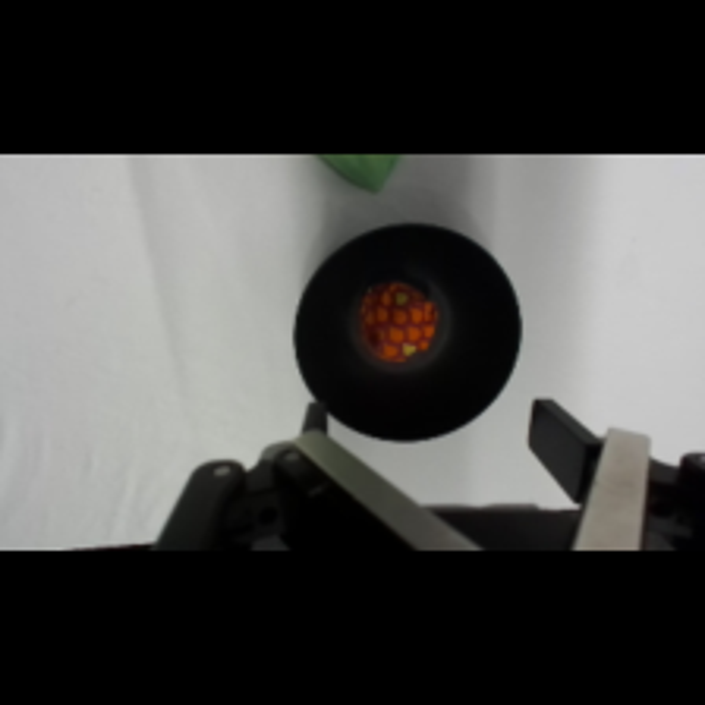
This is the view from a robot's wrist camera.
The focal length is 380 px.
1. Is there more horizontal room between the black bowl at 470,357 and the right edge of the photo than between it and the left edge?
No
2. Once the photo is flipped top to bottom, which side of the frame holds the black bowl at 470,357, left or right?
Right
